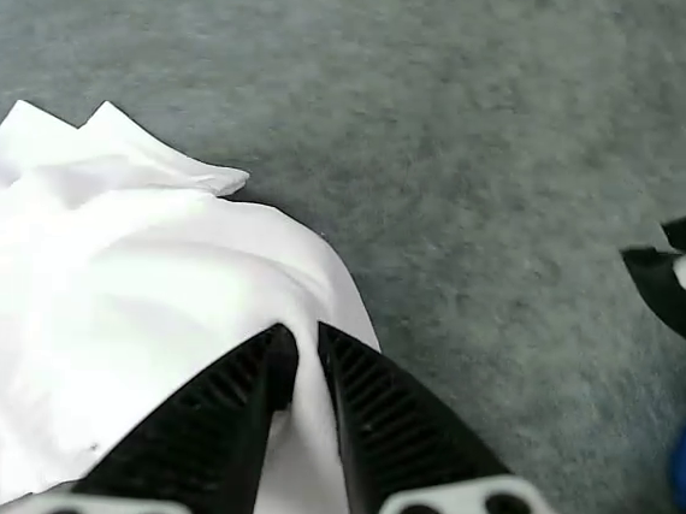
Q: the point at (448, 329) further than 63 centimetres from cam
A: No.
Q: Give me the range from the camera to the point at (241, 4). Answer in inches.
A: Looks like 13 inches.
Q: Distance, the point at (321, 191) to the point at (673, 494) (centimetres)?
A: Close to 26 centimetres.
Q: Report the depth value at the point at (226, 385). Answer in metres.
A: Somewhere near 0.11 metres.
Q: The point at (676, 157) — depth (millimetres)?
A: Roughly 338 millimetres from the viewpoint.
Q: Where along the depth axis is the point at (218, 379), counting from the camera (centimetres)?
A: I'd estimate 11 centimetres.
